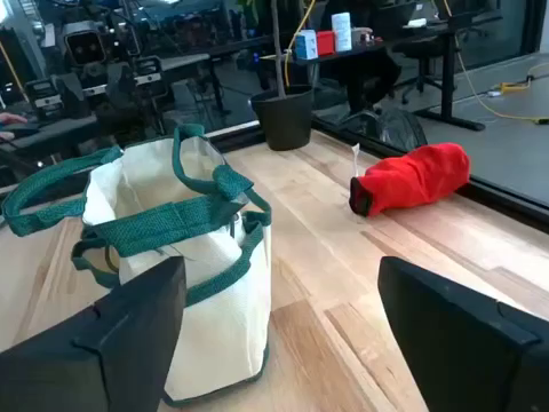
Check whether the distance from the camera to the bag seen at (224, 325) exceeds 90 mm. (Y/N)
Y
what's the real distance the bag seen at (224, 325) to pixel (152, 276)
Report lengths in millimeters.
around 139 mm
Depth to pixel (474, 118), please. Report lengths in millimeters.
around 3061 mm
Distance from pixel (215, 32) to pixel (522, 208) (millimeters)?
around 3558 mm
